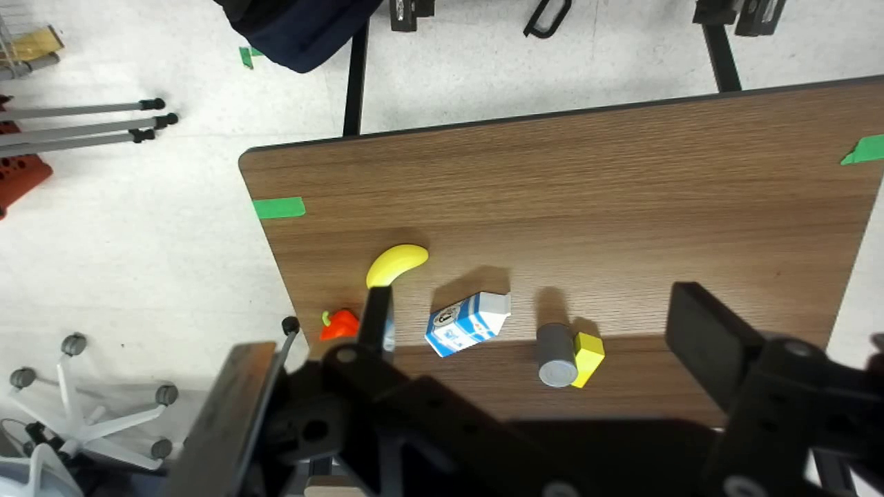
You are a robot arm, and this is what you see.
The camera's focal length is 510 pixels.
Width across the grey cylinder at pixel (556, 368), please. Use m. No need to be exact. Approx. 0.04 m
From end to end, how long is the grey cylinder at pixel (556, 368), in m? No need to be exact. Approx. 0.08 m
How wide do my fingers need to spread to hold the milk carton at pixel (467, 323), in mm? Approx. 55 mm
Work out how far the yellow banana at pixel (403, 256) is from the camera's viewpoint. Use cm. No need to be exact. Approx. 56 cm
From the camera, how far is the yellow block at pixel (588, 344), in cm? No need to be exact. Approx. 60 cm
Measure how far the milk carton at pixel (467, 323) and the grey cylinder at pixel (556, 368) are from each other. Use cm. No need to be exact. Approx. 11 cm
